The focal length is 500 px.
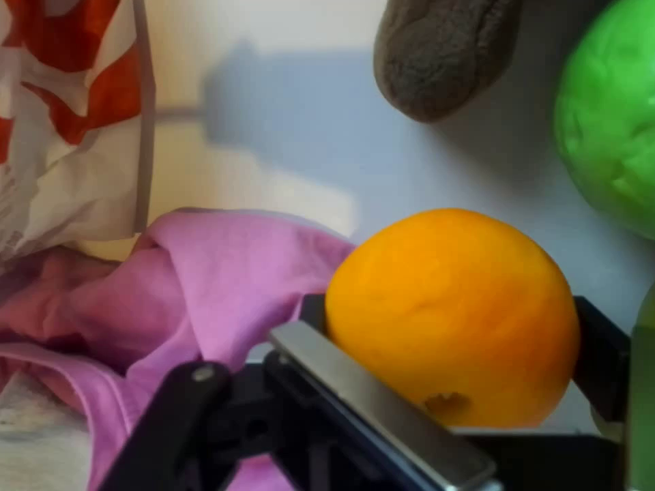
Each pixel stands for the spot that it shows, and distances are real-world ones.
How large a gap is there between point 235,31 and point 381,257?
4.63 inches

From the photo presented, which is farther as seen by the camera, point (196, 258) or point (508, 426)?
point (196, 258)

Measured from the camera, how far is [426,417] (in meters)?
0.09

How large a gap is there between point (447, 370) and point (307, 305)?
0.05m

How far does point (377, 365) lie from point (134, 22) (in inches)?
6.46

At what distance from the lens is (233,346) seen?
166 mm

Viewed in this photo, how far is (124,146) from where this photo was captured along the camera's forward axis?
212 mm

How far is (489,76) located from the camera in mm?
148

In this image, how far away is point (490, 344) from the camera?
11.8 cm

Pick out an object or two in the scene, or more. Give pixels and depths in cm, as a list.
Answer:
- orange [454, 294]: 11.9 cm

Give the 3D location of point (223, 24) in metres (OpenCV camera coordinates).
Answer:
(-0.040, -0.085, 0.196)

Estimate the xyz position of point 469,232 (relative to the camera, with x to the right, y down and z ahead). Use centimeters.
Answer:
(3.8, -0.4, 13.2)

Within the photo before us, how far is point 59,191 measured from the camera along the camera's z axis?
0.20 meters

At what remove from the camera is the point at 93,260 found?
0.24 meters

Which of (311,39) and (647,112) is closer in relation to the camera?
(647,112)

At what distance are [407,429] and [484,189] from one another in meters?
0.13

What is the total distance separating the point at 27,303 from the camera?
0.22 m

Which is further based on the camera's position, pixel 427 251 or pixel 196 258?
pixel 196 258
